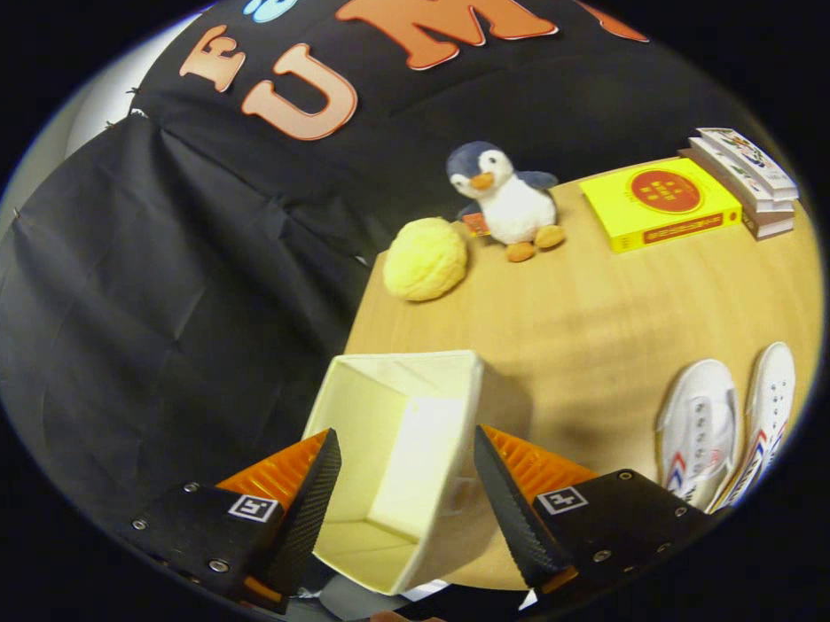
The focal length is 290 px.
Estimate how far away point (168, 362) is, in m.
0.621
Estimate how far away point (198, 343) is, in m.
0.701
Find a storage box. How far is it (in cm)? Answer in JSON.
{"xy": [409, 527], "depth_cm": 29.5}
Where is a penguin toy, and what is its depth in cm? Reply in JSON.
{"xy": [515, 202], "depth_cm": 38.8}
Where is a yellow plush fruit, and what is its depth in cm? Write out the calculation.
Pixel: (424, 266)
Endpoints: (386, 259), (465, 259)
Apparent size = 465 - 386 = 79 px
Real size: about 13.5 cm
Distance = focal length * real size / apparent size = 290 * 13.5 / 79 = 49.6 cm
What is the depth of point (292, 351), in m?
0.910
